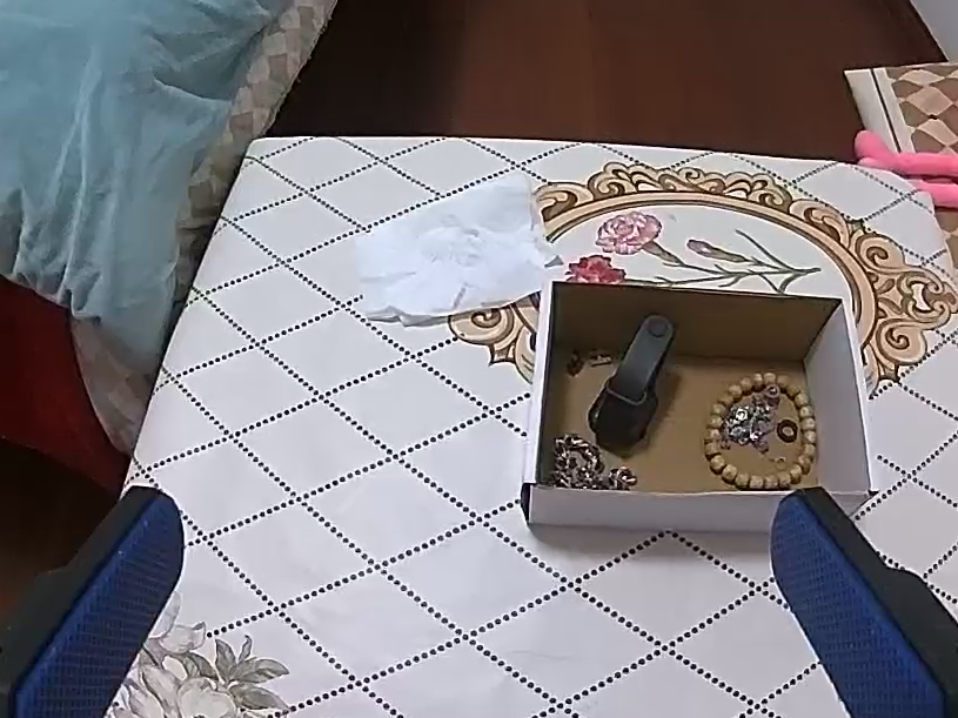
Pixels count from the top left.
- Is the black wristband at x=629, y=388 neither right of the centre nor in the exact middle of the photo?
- No.
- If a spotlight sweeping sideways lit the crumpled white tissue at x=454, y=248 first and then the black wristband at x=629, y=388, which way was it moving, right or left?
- Right.
